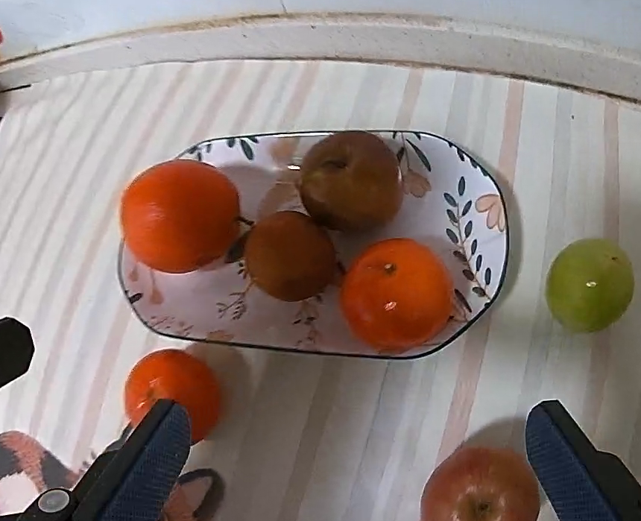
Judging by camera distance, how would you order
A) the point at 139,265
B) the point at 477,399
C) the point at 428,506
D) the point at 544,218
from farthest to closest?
1. the point at 139,265
2. the point at 544,218
3. the point at 477,399
4. the point at 428,506

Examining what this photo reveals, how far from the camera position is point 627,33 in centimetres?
26.2

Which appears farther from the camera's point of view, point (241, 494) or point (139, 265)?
point (139, 265)

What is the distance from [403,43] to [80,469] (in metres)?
0.434

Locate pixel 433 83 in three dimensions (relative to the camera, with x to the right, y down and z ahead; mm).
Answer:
(91, -148, 354)

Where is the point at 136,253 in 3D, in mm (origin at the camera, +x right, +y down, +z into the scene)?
(-123, -6, 290)

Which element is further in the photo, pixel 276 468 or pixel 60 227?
pixel 60 227

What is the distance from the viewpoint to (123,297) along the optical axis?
1.152 ft

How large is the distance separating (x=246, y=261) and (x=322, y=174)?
0.068 m

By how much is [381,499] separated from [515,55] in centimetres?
33.9

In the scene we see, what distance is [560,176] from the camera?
29.7 centimetres

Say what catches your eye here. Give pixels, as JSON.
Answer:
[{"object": "loose mandarin", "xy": [171, 389]}]

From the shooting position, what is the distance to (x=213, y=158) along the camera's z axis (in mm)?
352

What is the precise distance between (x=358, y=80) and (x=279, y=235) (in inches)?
7.31

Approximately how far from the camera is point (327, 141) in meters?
0.280

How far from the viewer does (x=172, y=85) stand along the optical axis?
436 mm

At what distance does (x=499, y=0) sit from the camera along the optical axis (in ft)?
0.947

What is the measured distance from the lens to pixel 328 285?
10.91 inches
